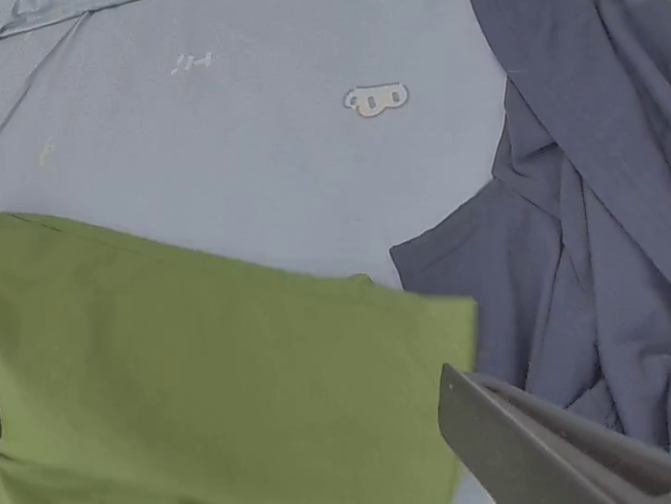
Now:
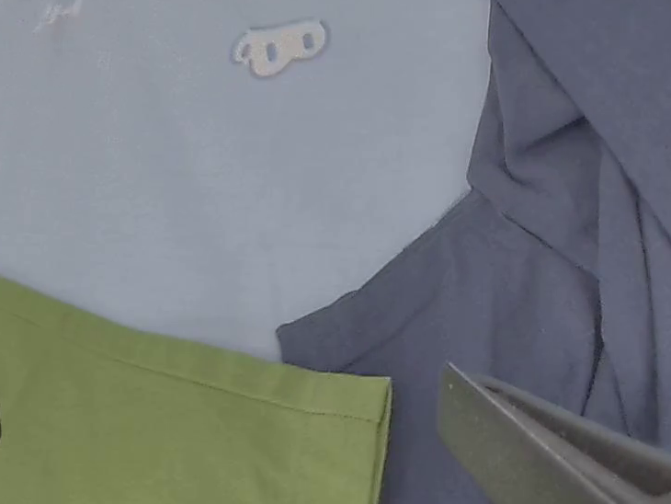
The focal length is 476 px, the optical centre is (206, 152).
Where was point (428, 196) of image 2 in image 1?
[470, 182]
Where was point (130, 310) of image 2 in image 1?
[290, 248]
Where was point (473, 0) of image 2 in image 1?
[497, 77]
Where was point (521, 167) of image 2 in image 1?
[521, 167]
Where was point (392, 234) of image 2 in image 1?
[451, 201]
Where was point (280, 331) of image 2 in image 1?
[392, 250]
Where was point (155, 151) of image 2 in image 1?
[295, 158]
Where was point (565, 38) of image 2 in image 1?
[547, 100]
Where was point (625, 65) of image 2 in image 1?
[579, 115]
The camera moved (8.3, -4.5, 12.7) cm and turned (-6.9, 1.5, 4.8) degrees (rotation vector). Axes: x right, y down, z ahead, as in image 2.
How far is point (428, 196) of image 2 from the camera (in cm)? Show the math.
In image 1: (470, 182)
Lens distortion: too large to triangulate
Estimated depth ≈ 16.0 cm
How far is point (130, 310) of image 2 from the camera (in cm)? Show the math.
In image 1: (290, 248)
Lens distortion: small
Corrected for the turn = (290, 248) rotated by (6.9, -1.5, -4.8) degrees = (281, 183)
Shift in x = 281 - 130 = 151 px
Pixels from centre = 281 - 206 = 75 px
Depth = (focal length × move right - pixels from centre × move ahead) / shift = (476 × 8.3 - 75 × 12.7) / 151 = (3950.8 - 952.5) / 151 = 2998.3 / 151 = 19.9 cm
